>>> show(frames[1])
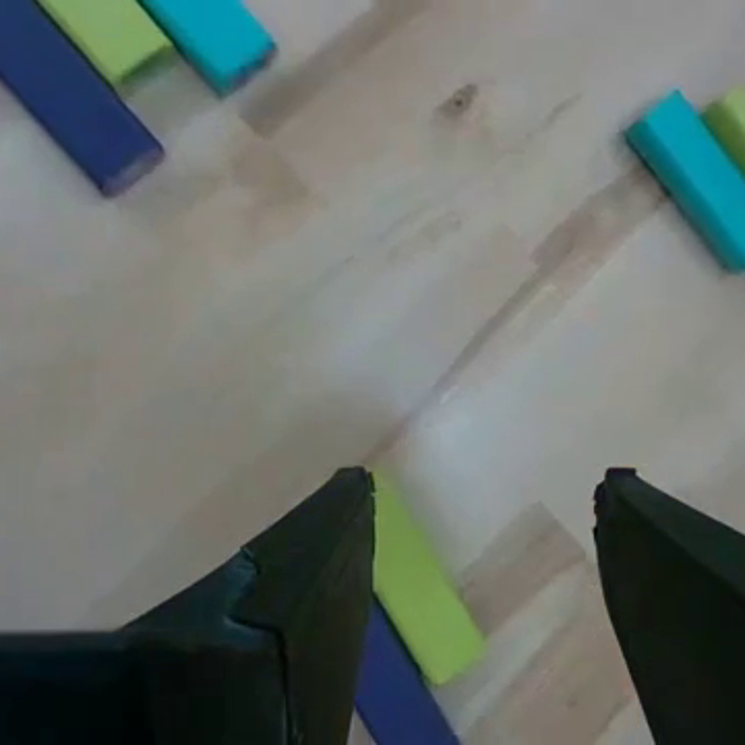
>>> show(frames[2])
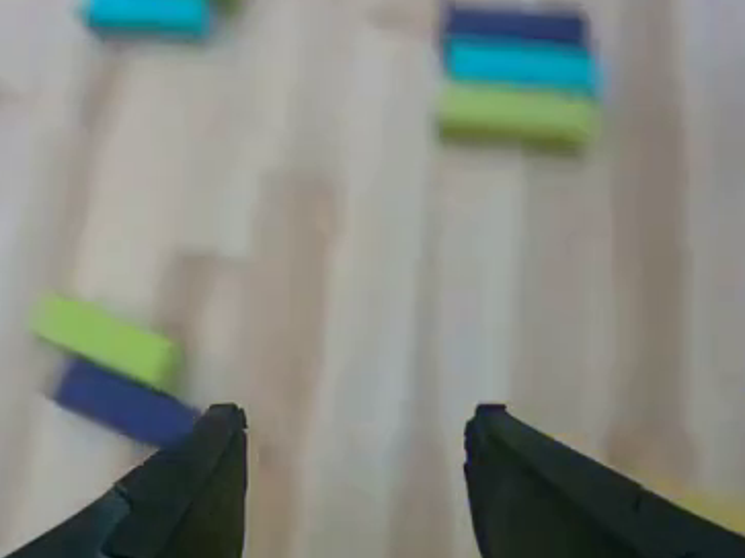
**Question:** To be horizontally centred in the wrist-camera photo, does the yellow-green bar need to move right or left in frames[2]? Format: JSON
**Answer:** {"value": "left"}

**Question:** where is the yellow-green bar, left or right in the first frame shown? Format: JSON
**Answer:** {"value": "left"}

